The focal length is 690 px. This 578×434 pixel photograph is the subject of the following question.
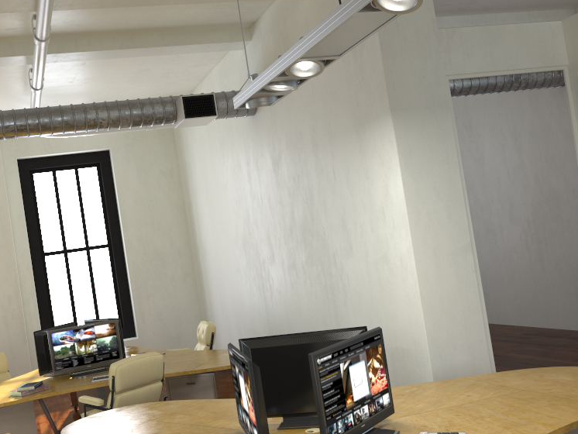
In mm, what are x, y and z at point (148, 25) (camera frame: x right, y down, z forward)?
(-1534, -2094, 7439)

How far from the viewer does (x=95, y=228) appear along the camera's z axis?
19.3 metres

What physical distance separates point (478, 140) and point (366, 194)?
6486mm

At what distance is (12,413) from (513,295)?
8267mm

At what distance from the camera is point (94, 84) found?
9293mm

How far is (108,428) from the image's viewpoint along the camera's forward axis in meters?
4.69

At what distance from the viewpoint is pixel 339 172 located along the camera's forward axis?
6.60m

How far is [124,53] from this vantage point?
7.78m

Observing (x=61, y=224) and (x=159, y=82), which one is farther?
(x=61, y=224)

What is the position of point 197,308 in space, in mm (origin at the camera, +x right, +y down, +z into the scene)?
(-1614, 1616, 11956)

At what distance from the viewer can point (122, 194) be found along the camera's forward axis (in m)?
11.6

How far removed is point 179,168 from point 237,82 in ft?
11.8

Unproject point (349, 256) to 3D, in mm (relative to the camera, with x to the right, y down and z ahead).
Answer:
(554, 380, 6634)

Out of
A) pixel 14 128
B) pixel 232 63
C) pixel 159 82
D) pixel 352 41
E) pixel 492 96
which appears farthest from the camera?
pixel 492 96

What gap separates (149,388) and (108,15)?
149 inches

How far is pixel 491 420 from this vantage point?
152 inches

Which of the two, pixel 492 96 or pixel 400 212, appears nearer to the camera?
pixel 400 212

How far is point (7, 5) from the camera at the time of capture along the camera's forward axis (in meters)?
5.47

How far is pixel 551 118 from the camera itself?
34.9ft

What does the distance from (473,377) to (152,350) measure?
488cm

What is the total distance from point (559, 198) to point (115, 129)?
6.71 m

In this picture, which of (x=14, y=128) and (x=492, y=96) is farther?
(x=492, y=96)

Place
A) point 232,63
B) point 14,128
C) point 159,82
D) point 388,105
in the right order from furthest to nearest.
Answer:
point 159,82, point 232,63, point 14,128, point 388,105
